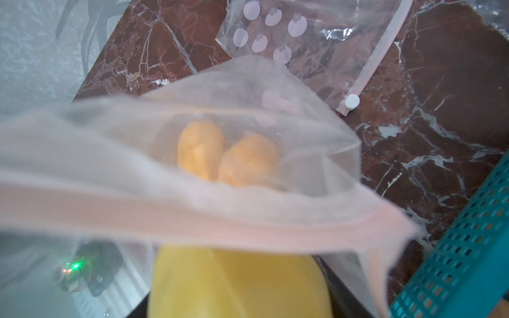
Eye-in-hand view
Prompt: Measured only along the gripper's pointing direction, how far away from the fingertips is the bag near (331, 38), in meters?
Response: 0.21 m.

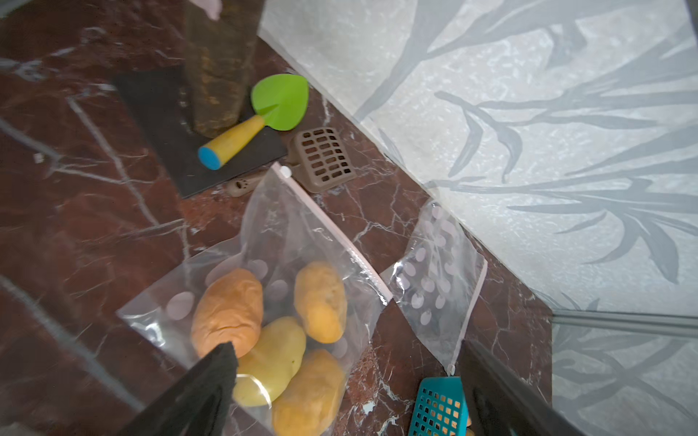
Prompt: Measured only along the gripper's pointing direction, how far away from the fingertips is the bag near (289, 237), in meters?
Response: 0.22 m.

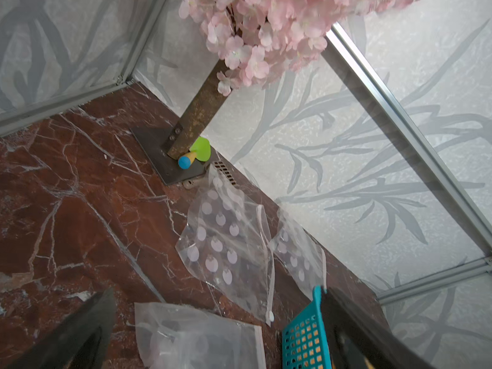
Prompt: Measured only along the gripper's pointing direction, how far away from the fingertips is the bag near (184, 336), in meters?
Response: 0.10 m.

